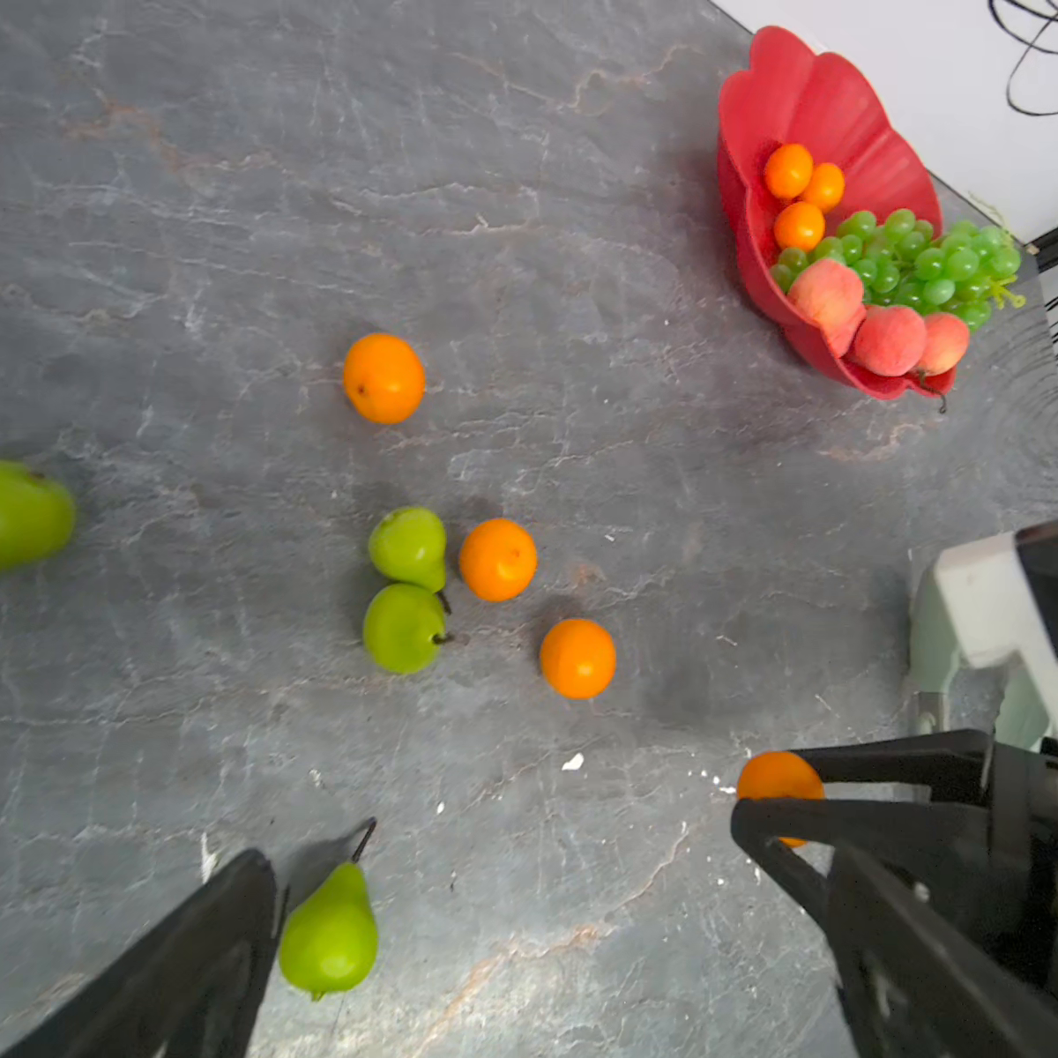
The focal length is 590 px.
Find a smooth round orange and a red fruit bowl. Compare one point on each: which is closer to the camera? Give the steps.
Smooth round orange: pixel (385, 368), depth ≈ 23.4 cm
Red fruit bowl: pixel (802, 97), depth ≈ 42.6 cm
Compare the depths: 23.4 < 42.6
Answer: smooth round orange
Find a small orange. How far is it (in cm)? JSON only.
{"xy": [791, 160], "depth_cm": 41.3}
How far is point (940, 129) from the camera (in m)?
0.596
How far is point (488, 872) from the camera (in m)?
0.244
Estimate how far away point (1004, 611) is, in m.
0.163
